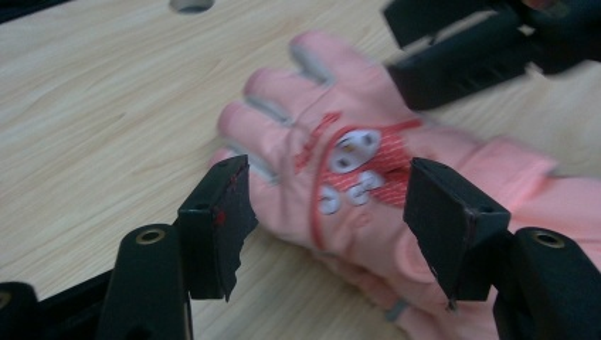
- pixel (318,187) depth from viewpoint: 13.3 centimeters
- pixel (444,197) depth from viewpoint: 7.8 centimeters
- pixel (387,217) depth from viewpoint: 12.4 centimeters
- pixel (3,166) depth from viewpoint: 21.5 centimeters
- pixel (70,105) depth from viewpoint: 25.0 centimeters
